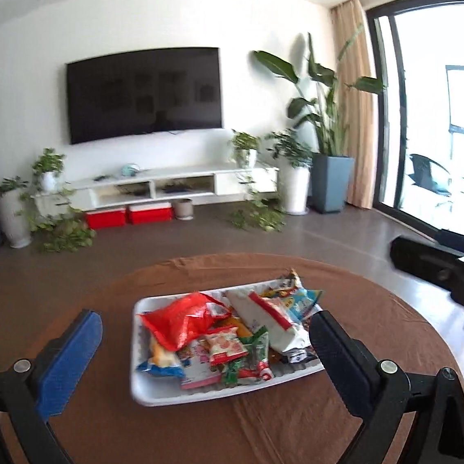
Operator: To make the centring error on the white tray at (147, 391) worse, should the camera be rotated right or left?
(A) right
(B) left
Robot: (A)
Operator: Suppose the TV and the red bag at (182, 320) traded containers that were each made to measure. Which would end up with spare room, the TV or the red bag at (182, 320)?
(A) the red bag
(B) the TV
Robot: (A)
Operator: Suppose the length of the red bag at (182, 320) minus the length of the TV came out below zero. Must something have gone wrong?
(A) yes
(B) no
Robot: (B)
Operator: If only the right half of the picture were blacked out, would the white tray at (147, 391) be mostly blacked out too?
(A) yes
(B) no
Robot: (B)
